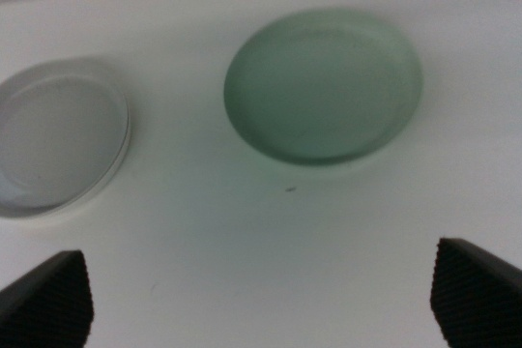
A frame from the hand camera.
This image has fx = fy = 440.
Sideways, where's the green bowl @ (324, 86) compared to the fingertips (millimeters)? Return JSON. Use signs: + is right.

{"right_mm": 70}

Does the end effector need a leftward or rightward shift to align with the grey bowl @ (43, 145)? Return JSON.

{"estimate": "left"}

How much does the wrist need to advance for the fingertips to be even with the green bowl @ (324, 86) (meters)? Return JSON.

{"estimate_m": 0.338}

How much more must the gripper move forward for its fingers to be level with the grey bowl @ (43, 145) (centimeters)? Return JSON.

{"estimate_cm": 34.0}

